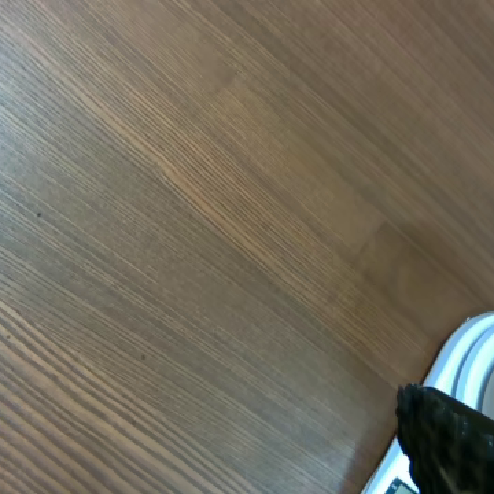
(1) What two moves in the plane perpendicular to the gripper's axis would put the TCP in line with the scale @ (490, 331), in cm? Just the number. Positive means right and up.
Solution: 22.6, -13.8
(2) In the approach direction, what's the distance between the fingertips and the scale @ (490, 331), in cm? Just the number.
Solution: 21.2
